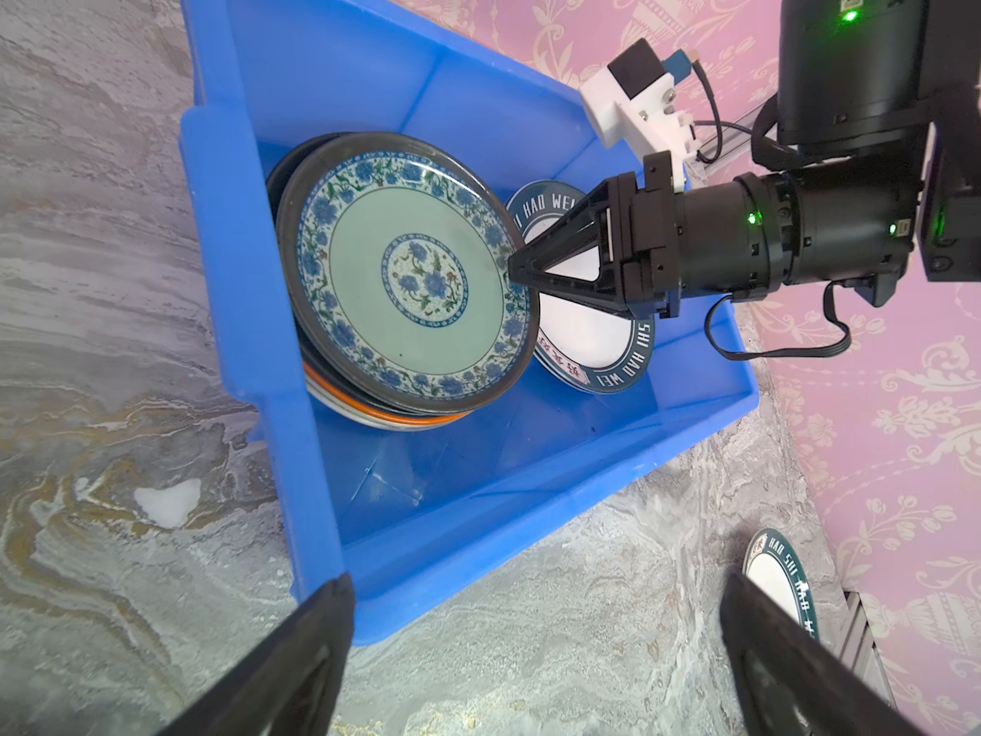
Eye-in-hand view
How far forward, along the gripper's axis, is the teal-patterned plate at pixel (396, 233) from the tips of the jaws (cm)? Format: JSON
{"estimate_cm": 18.0}

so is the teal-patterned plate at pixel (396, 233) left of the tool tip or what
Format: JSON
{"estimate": true}

